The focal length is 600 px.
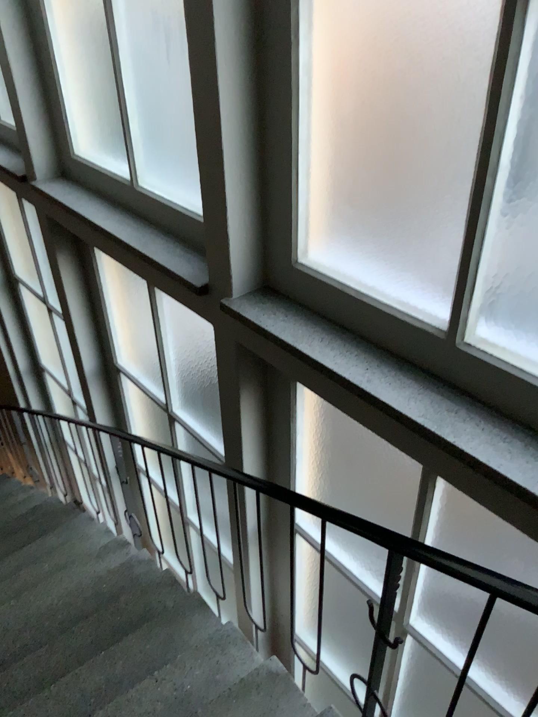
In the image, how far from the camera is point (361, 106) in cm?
151

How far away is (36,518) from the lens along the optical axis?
436 centimetres

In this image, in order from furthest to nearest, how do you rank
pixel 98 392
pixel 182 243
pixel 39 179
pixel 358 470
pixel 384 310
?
pixel 98 392 → pixel 39 179 → pixel 182 243 → pixel 358 470 → pixel 384 310

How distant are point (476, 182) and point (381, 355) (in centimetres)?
56

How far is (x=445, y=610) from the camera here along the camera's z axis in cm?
208

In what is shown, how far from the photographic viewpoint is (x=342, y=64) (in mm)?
1537

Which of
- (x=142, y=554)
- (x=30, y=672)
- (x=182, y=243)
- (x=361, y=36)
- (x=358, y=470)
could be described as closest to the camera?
(x=361, y=36)

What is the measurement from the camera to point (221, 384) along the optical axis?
7.41 feet

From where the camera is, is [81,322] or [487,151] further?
[81,322]

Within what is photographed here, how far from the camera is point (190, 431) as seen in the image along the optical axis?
315 cm

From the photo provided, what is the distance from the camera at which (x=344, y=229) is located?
1.77 meters

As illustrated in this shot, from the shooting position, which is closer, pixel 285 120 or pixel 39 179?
pixel 285 120

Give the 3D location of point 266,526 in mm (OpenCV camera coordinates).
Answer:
(-8, 819, 2771)

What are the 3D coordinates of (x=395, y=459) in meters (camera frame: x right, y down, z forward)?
(0.42, 0.36, 1.98)

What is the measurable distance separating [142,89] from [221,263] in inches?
33.3

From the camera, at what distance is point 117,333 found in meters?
3.67

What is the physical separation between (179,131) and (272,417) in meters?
1.17

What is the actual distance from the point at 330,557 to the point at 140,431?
1.64 metres

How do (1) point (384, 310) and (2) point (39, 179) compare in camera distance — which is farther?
(2) point (39, 179)

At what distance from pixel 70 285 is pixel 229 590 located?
6.25 feet

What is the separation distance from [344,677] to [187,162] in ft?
6.19

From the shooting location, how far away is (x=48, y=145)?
10.1 ft

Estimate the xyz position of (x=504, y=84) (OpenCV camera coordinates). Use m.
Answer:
(0.47, -0.53, 1.18)
